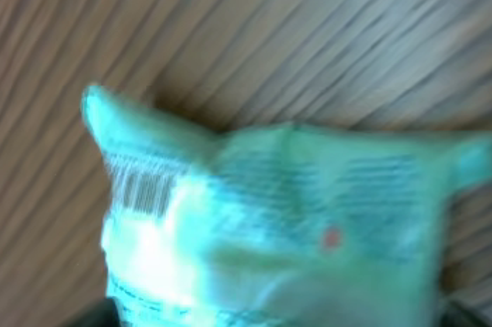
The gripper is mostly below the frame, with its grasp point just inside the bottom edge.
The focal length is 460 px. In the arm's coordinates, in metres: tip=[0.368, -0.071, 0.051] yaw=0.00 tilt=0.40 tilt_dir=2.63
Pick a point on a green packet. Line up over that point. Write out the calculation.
Green packet: pixel (276, 221)
Going straight down, the gripper lands at: (319, 257)
Offset right in the image ≈ -0.012 m
Offset up in the image ≈ 0.010 m
Image right, in the arm's axes = (cos(yaw), sin(yaw)) = (cos(0.00), sin(0.00)) = (1.000, 0.000)
Image up, in the arm's axes = (-sin(yaw), cos(yaw)) = (0.000, 1.000)
Move = offset right · image right + offset up · image up = -0.012 · (1.000, 0.000) + 0.010 · (0.000, 1.000) = (-0.012, 0.010) m
Goal = tip + move = (0.368, -0.071) + (-0.012, 0.010) = (0.356, -0.061) m
Length of the move = √((-0.012)² + 0.010²) = 0.016 m
Lined up before moving (within 0.02 m)? 0.016 < 0.02, so yes
